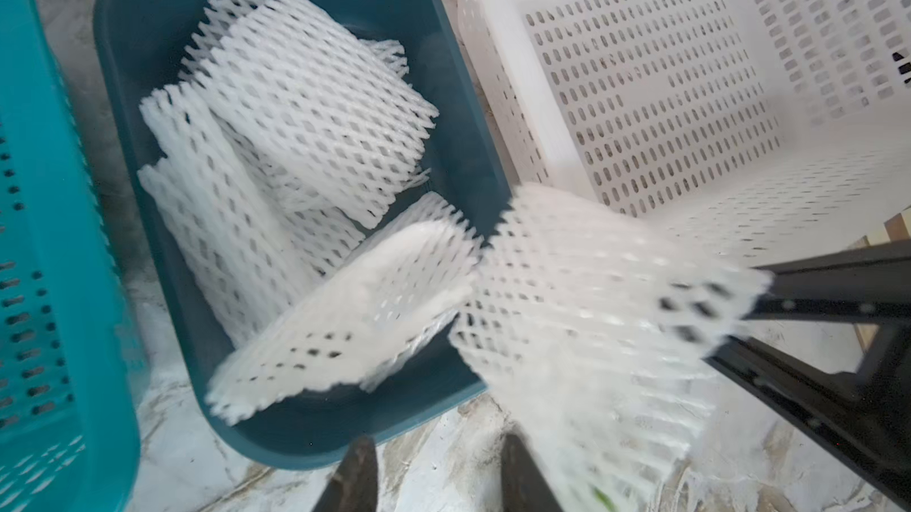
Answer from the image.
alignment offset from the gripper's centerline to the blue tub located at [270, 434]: Left 7.7 centimetres; down 6.1 centimetres.
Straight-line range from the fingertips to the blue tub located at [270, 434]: 11.2 centimetres.
